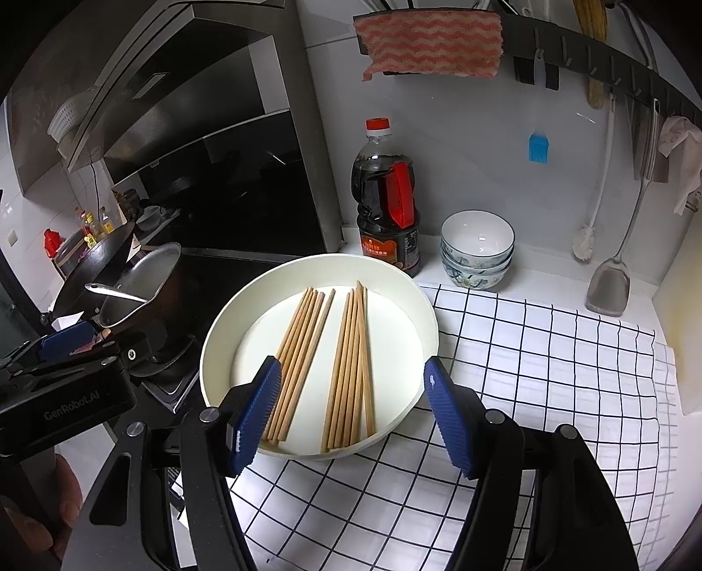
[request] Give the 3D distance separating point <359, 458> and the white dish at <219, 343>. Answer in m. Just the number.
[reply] 0.238
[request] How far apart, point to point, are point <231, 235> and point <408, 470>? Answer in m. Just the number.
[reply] 0.582
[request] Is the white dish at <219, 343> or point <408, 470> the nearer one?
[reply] point <408, 470>
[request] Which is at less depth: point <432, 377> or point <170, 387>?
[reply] point <432, 377>
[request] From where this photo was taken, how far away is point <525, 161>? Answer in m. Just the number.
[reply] 0.312
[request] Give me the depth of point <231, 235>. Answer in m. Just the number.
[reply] 0.575
